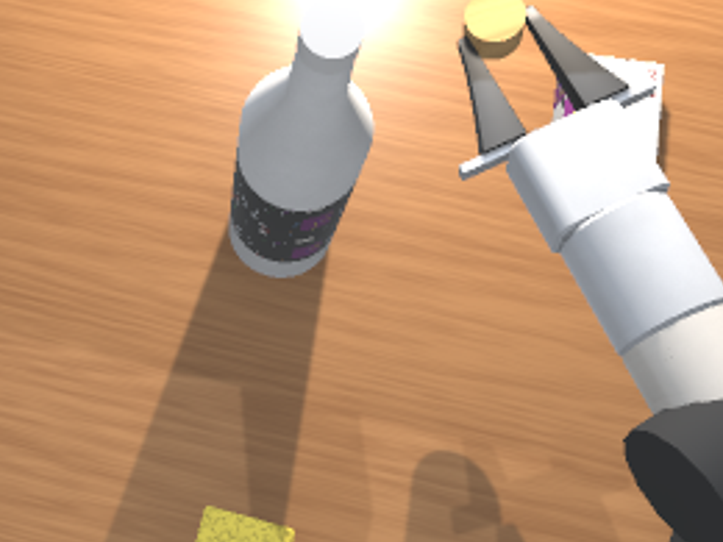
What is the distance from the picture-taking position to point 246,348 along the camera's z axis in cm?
78.7

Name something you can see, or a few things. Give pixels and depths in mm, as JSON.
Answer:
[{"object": "bottle", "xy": [301, 148], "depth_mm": 603}, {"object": "cylinder", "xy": [496, 23], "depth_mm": 680}]

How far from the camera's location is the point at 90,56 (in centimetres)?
82.9

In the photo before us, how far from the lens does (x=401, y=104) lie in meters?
0.855

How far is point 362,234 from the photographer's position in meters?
0.823

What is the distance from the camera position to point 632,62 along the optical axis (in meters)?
0.858

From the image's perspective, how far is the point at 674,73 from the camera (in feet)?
2.930

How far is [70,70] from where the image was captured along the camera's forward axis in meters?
0.824
